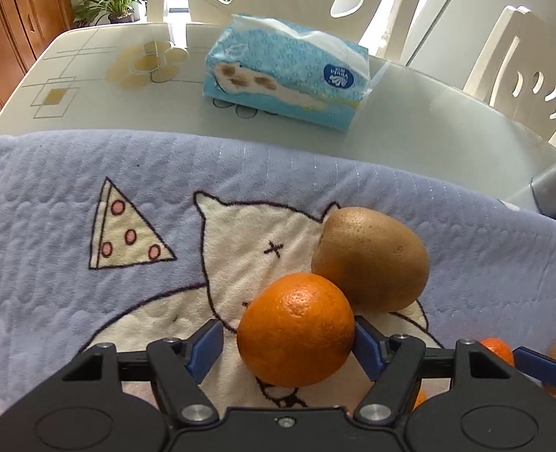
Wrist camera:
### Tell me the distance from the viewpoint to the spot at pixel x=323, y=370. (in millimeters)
114 mm from the camera.

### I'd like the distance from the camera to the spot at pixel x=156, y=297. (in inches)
It's 6.0 in away.

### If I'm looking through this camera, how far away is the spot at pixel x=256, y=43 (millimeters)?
That's 213 mm.

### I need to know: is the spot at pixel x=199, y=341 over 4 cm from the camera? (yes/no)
Yes

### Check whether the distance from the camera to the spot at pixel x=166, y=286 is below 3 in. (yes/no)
No

